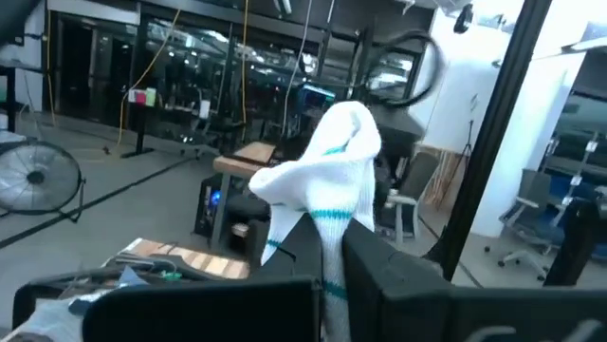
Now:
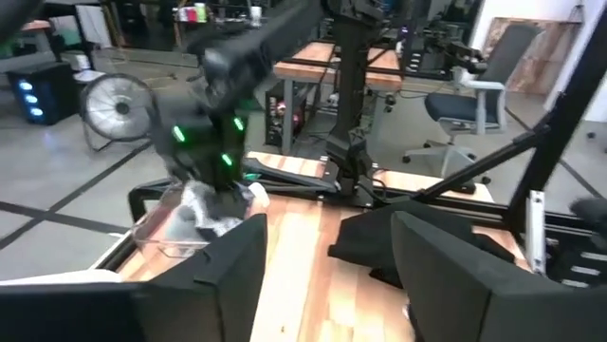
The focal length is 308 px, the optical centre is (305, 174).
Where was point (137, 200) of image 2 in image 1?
[28, 298]
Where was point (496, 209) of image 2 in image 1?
hidden
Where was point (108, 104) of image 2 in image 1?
[20, 171]
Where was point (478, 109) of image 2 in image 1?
[397, 219]
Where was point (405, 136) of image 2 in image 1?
hidden
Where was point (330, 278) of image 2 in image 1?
out of view
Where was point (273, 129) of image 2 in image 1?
[204, 218]
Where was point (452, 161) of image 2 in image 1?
hidden
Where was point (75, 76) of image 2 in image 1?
out of view
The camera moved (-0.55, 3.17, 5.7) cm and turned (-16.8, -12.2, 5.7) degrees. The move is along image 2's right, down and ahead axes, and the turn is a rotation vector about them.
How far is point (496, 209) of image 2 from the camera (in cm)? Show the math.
Same point in image 1: hidden, so can't triangulate
Estimated depth ≈ 70.6 cm
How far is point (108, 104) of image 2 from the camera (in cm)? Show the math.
Same point in image 1: (20, 171)
Lens distortion: small
With the camera's turn undone = (20, 171) rotated by (16.8, 12.2, -5.7) degrees = (113, 108)
Shift in x = 113 - 108 = 5 px, too small to triangulate
Estimated depth ≈ 254.2 cm
